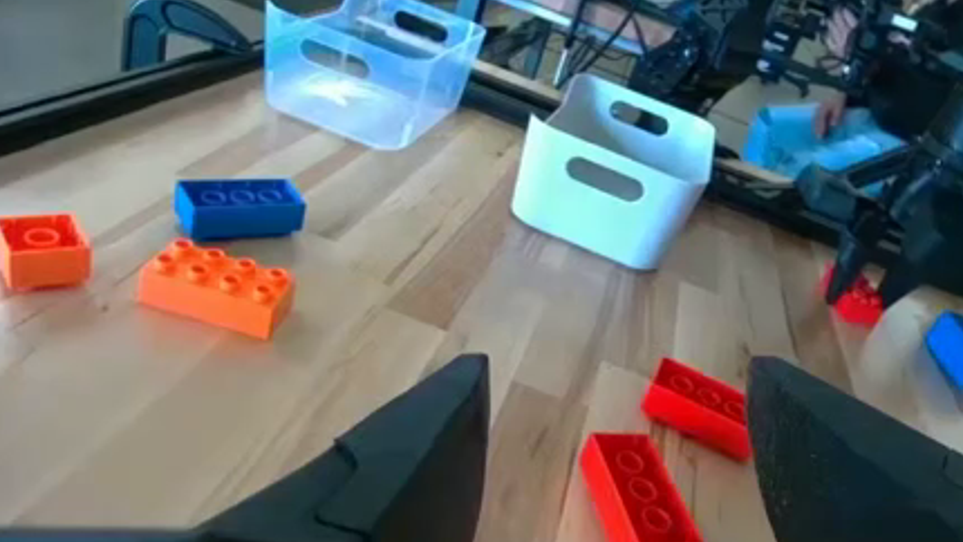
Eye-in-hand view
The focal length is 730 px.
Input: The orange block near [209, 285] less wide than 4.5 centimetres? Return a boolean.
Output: True
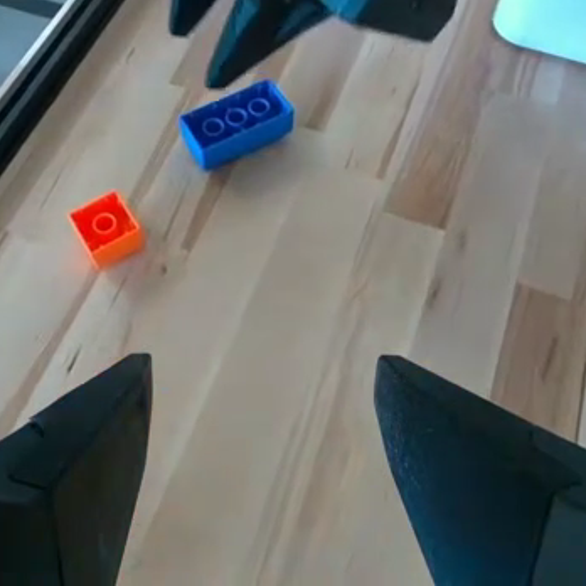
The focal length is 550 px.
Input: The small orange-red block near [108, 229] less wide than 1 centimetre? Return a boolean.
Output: False
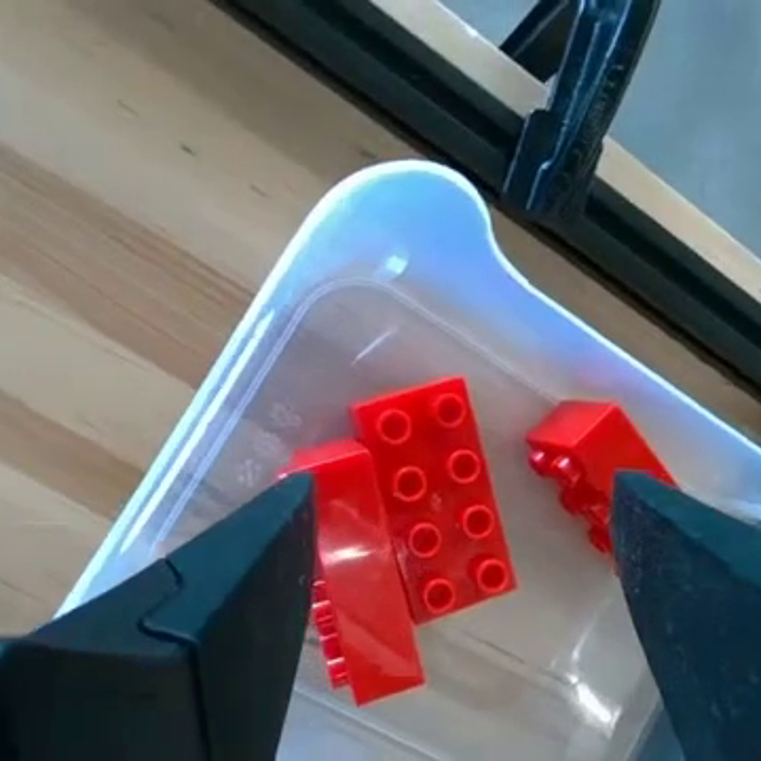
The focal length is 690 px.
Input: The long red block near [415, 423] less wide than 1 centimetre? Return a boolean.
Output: False
